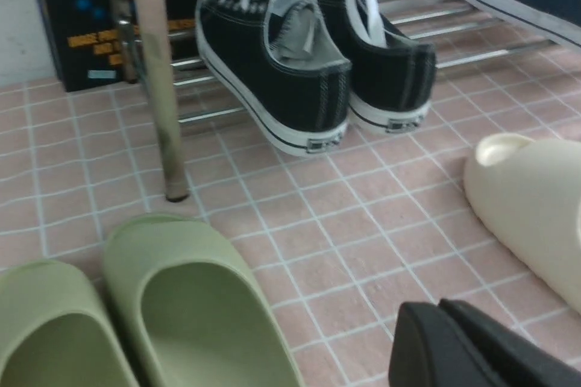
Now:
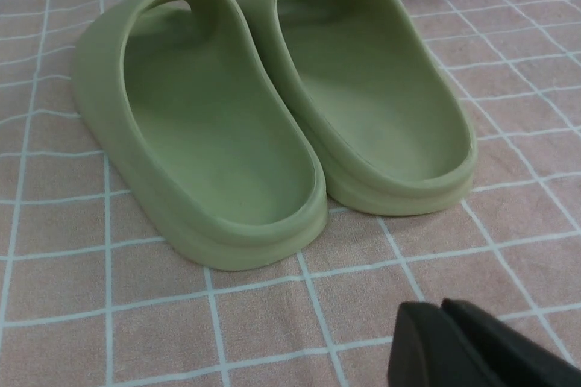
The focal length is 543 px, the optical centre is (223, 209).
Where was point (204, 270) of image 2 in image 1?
out of view
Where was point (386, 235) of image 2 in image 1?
out of view
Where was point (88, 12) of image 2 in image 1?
out of view
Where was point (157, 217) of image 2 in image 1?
out of view
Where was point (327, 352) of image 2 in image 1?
out of view
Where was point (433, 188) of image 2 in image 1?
out of view
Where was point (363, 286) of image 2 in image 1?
out of view
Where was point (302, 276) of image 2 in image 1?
out of view
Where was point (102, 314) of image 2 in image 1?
out of view
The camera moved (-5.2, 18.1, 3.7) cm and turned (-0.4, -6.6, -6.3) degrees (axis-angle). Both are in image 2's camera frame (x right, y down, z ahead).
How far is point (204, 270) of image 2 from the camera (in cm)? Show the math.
In image 1: out of view, so can't triangulate
Depth ≈ 27.1 cm
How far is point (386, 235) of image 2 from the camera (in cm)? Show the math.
In image 1: out of view, so can't triangulate
Depth ≈ 28.3 cm
